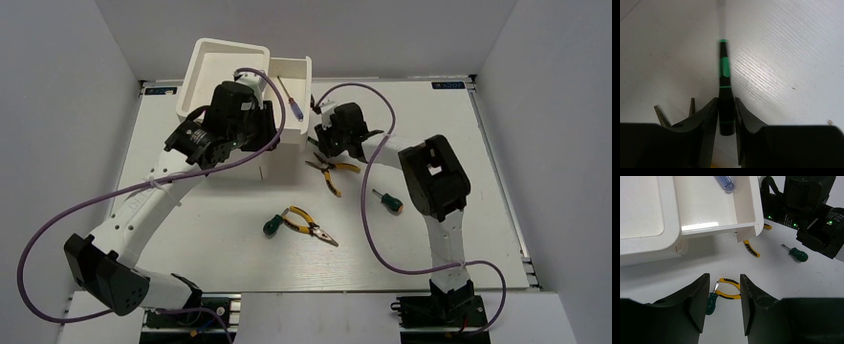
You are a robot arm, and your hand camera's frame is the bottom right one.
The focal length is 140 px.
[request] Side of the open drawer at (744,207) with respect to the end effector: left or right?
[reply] Right.
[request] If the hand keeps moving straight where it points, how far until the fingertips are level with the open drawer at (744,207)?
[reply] 12.4 centimetres.
